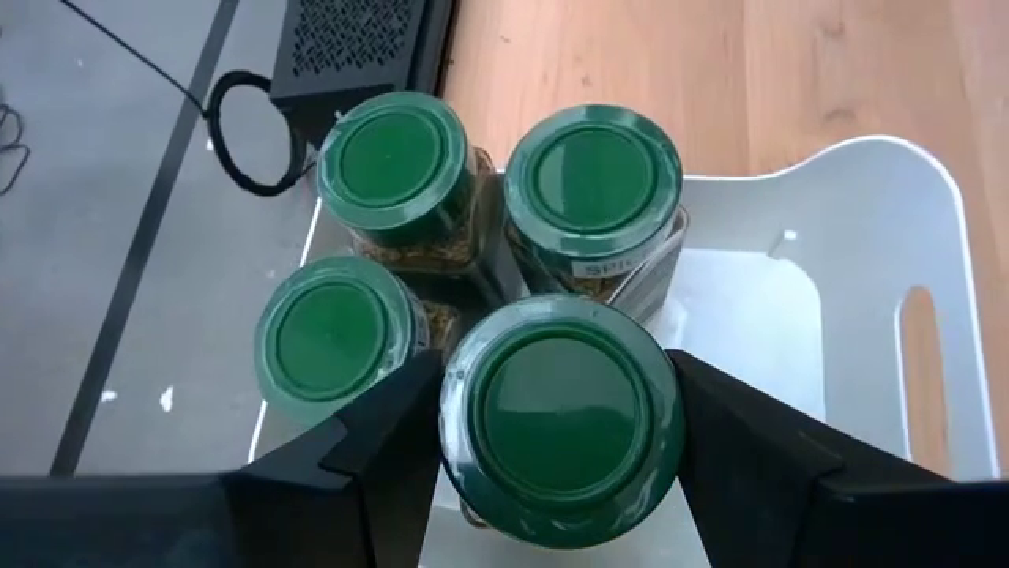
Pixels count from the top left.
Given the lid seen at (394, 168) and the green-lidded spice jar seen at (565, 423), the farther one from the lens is the lid.
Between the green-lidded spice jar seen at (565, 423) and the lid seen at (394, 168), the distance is 8.5 centimeters.
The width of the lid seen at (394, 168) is 4.2 centimeters.
